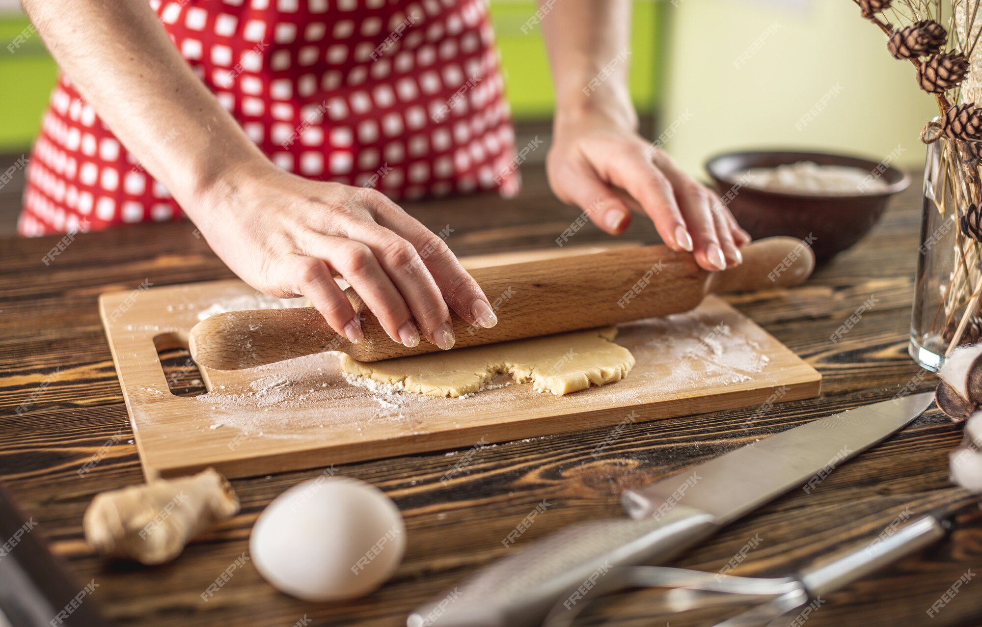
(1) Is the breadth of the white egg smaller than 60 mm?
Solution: yes
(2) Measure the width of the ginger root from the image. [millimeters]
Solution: 31
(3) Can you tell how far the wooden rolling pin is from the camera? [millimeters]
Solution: 658
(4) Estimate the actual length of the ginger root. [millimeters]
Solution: 60
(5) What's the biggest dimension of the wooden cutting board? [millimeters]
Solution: 331
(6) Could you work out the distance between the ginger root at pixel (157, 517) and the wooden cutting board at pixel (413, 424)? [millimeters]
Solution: 132
